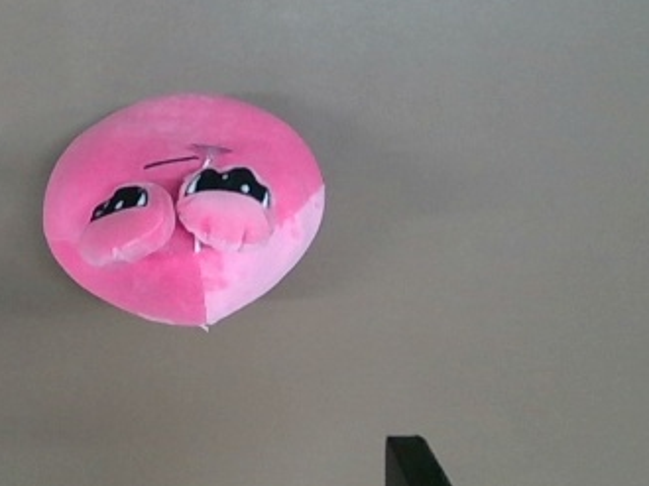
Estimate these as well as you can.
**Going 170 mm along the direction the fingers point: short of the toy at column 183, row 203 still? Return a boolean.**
True

